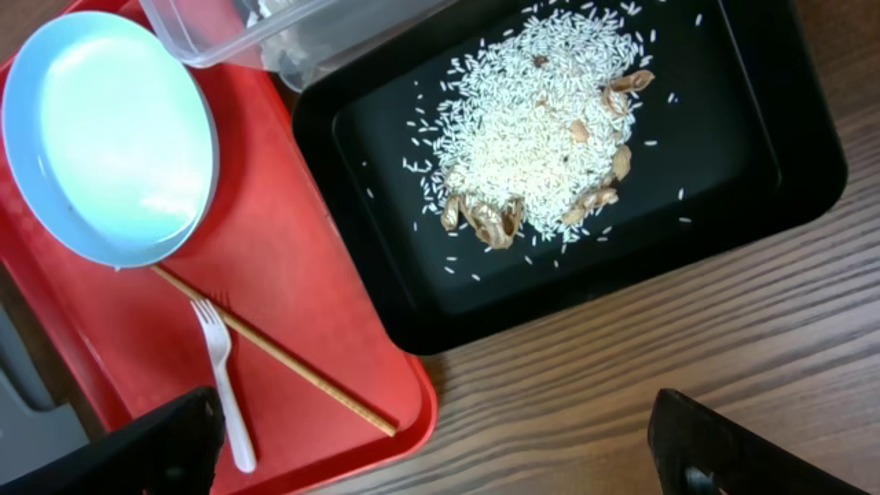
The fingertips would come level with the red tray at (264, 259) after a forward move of 0.237 m.
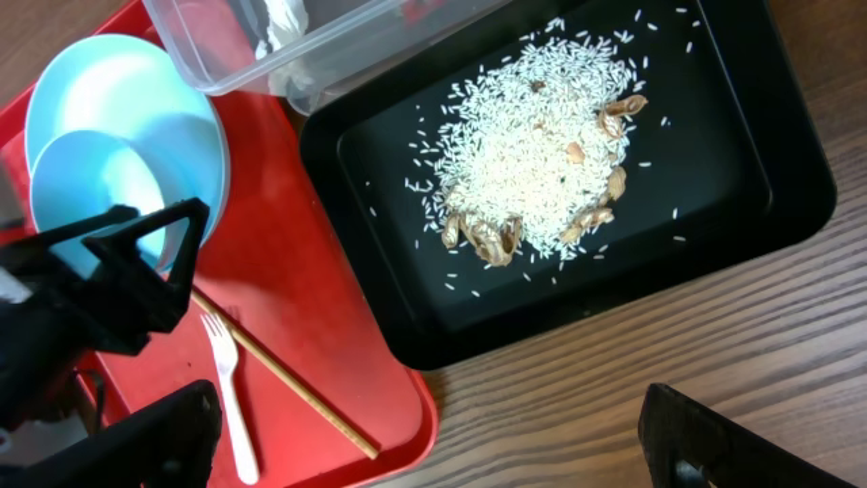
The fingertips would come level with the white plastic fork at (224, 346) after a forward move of 0.222 m.
